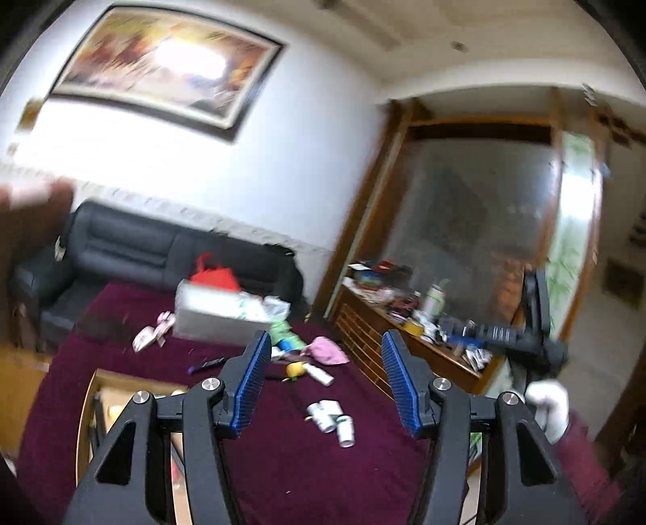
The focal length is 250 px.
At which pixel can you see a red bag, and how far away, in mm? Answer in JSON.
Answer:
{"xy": [214, 275], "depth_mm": 1408}

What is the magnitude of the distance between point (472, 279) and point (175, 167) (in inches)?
79.22

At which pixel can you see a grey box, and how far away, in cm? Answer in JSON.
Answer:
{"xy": [214, 319], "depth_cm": 60.6}

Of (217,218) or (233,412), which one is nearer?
(233,412)

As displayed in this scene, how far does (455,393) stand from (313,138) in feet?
6.722

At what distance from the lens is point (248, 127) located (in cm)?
152.7

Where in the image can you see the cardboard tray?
[87, 408]

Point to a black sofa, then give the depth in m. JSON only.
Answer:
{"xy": [133, 250], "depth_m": 1.210}

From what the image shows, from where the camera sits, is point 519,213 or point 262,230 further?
point 262,230

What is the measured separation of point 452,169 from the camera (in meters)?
1.378

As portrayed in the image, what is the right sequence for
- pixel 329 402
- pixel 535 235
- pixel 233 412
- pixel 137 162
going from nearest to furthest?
pixel 233 412, pixel 329 402, pixel 535 235, pixel 137 162

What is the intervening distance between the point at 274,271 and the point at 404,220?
3.361ft

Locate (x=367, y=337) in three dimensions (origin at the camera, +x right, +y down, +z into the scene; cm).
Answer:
(26.8, 39.1, 147.1)

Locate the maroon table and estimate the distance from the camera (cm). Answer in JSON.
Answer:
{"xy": [283, 465], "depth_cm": 34.8}

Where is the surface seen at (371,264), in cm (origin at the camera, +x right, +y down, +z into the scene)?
(30.8, -5.8, 159.3)

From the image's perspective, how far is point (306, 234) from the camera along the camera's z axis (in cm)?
207.2

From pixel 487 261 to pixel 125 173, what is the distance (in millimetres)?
2339

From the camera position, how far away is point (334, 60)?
1553 millimetres

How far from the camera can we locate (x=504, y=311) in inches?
37.90

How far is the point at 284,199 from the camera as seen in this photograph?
1.877 meters

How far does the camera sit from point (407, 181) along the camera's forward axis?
173.5 centimetres

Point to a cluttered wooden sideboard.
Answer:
[408, 335]

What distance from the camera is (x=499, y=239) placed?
1.059 meters
